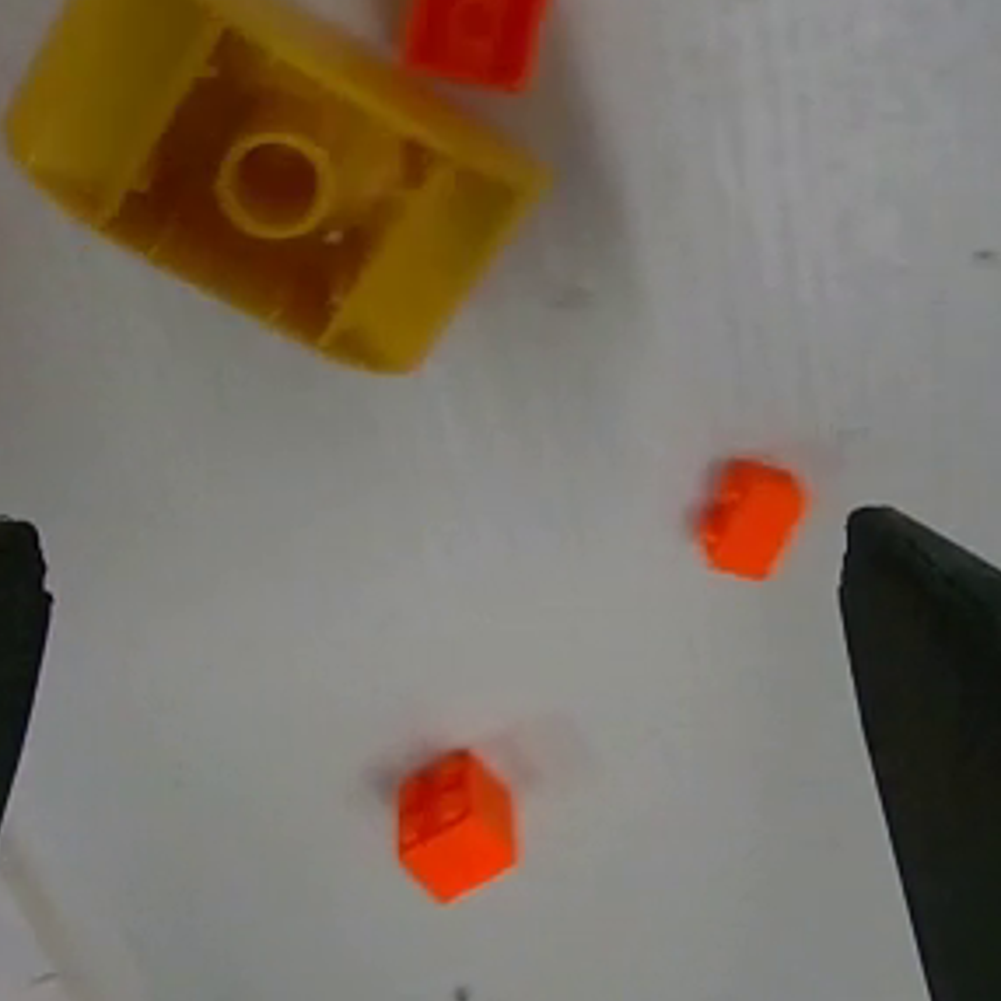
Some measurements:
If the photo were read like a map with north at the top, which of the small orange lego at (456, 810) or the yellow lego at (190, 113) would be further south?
the small orange lego
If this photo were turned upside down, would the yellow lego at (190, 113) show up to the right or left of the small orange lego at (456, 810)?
right
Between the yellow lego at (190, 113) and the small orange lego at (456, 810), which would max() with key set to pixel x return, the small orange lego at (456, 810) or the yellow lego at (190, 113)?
the small orange lego
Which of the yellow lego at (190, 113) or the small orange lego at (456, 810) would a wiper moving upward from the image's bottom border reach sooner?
the small orange lego
